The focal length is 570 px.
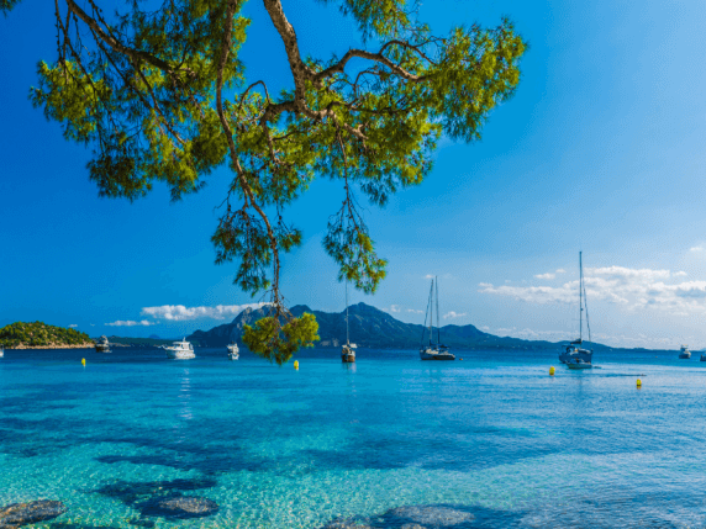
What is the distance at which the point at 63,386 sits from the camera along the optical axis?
3689cm

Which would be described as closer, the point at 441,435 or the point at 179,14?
the point at 179,14

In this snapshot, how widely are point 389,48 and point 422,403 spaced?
2421 cm

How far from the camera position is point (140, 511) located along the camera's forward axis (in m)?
9.54

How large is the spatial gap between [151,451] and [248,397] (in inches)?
605

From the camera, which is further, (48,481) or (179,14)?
(48,481)

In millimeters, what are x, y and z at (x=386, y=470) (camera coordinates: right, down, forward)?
(779, 4803, 13435)

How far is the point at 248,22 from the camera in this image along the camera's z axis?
241 inches

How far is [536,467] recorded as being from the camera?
46.0ft

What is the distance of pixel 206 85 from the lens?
5.97 metres

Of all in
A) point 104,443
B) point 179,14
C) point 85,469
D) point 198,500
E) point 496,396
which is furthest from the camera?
point 496,396

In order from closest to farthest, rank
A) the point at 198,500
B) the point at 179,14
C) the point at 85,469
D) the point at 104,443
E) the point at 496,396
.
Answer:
1. the point at 179,14
2. the point at 198,500
3. the point at 85,469
4. the point at 104,443
5. the point at 496,396

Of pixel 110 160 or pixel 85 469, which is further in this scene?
pixel 85 469

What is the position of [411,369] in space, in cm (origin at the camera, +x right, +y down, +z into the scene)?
(609, 1097, 6044)

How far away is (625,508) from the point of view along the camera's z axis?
10.6 meters

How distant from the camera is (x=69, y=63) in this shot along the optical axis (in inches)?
256

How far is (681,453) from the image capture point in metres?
16.2

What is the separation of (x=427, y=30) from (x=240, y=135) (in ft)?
7.88

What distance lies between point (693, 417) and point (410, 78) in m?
24.9

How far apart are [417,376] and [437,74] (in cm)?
4543

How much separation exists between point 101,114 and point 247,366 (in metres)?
60.8

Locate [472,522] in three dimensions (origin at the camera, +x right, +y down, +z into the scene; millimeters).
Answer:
(1963, 4267, 9574)

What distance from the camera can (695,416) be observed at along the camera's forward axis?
24.7 m
